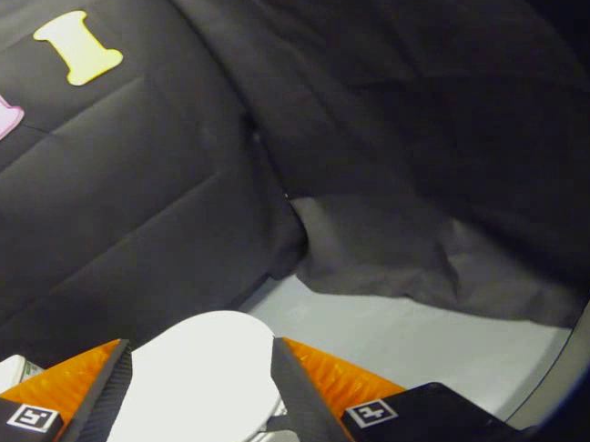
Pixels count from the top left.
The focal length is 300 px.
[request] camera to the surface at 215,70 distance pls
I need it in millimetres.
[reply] 730
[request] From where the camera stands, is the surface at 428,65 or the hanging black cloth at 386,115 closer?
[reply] surface at 428,65
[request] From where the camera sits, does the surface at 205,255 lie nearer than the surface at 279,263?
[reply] yes
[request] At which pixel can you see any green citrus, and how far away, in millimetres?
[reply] green citrus not visible
